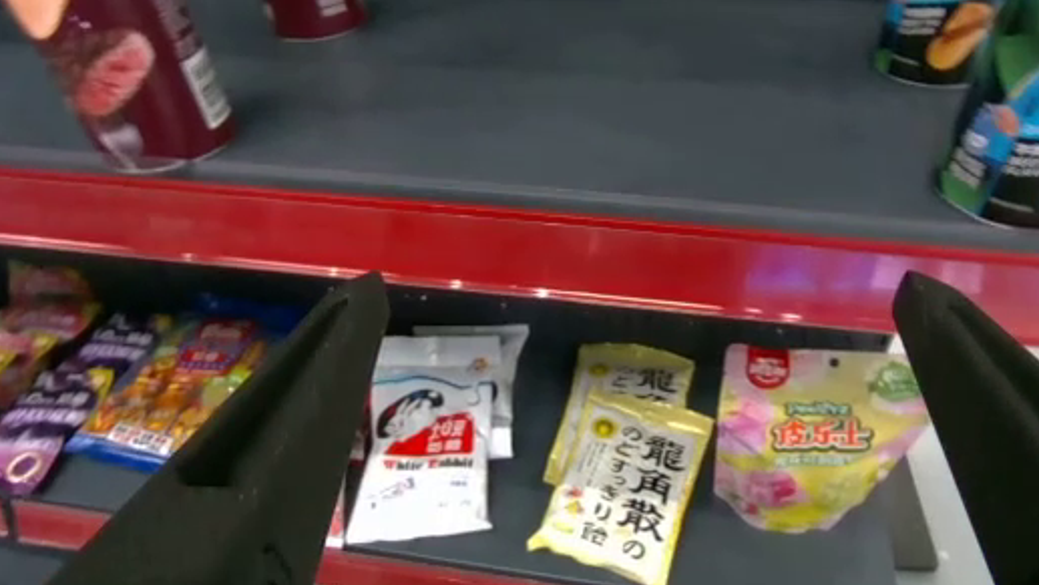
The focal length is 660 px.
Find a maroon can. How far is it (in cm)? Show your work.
Position in the image: (95, 5)
Opposite edges: (59, 77), (181, 4)
Apparent size = sqrt((181 - 59)^2 + (77 - 4)^2) = 142 px
Actual size ≈ 6.1 cm
Distance from the camera = focal length * actual size / apparent size = 660 * 6.1 / 142 = 28.4 cm
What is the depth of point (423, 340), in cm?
73.3
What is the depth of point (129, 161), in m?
0.316
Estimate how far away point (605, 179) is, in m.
0.310
